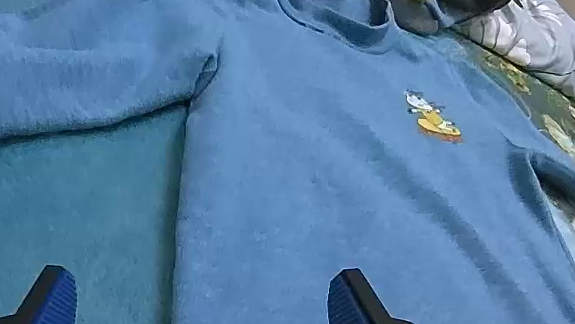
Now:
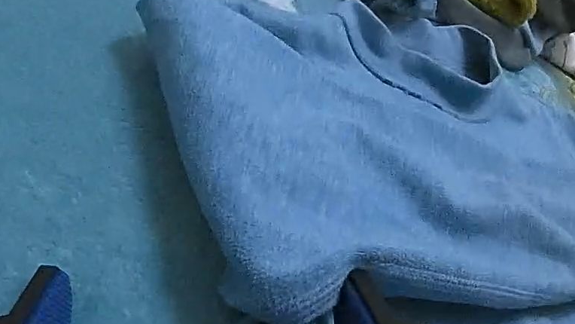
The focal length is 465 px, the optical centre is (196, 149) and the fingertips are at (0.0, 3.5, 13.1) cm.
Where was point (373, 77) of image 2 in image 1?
[291, 21]
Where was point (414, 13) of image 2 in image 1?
out of view
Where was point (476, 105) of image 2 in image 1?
[371, 42]
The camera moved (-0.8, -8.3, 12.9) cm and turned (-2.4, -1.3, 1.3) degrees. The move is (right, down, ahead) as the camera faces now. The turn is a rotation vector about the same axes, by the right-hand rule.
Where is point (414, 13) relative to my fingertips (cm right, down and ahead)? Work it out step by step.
Same point in image 1: out of view, so can't triangulate
Estimated depth ≈ 26.0 cm
Right of the camera ≈ 13.7 cm
Down from the camera ≈ -8.5 cm
Offset = (right, down, depth) - fingertips = (13.7, -8.5, 26.0) - (0.0, 3.5, 13.1) = (13.7, -12.0, 12.9) cm
Between the fingers? no
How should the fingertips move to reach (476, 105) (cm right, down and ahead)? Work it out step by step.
Same point in image 1: (371, 42)
Lens distortion: too large to triangulate
Estimated depth ≈ 23.1 cm
Right of the camera ≈ 16.1 cm
Down from the camera ≈ -2.5 cm
Offset = (right, down, depth) - fingertips = (16.1, -2.5, 23.1) - (0.0, 3.5, 13.1) = (16.1, -6.0, 10.0) cm
Between the fingers? no
